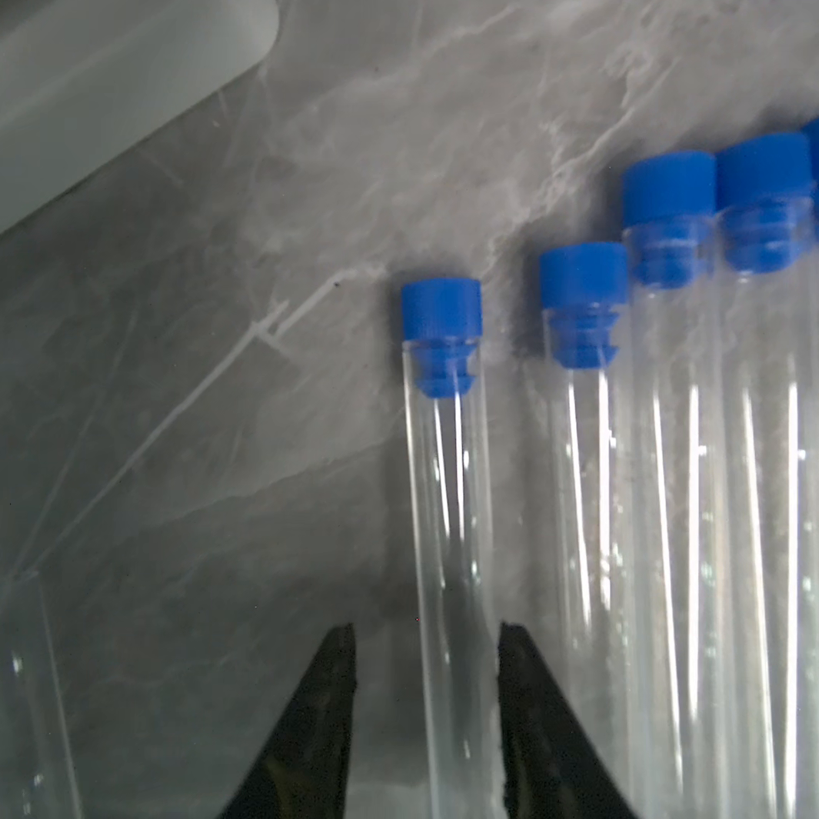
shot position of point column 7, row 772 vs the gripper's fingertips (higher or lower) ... lower
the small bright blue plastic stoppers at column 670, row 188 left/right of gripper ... right
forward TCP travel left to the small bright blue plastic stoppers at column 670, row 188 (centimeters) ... 3.0
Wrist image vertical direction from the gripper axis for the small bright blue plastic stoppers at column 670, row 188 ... up
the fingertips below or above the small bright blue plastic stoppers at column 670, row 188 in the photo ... below
